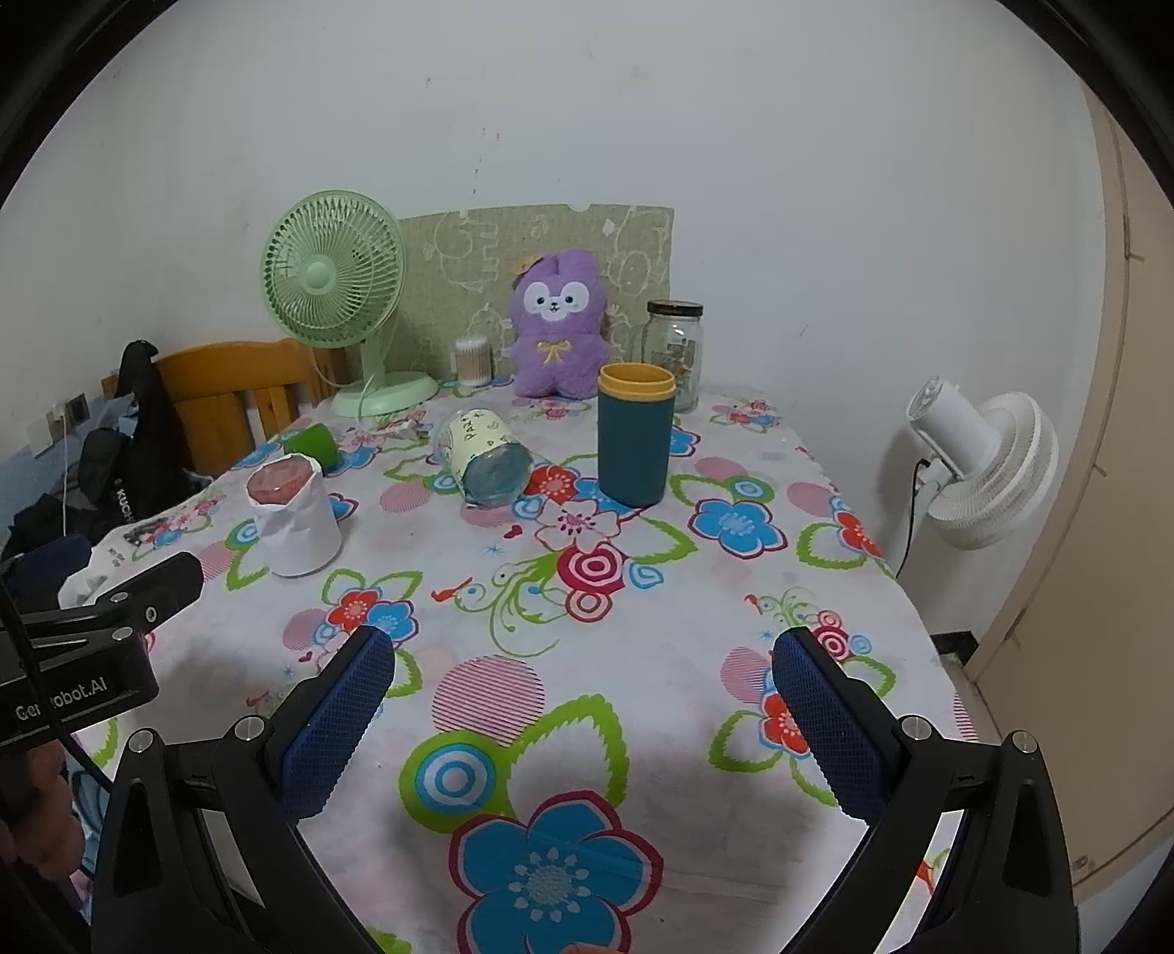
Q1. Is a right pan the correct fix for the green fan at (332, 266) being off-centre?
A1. no

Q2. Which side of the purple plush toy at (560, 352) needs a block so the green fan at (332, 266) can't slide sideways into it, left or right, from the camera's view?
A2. left

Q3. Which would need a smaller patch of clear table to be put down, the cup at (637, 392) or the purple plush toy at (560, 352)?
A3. the cup

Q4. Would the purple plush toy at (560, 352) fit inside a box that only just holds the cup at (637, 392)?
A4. no

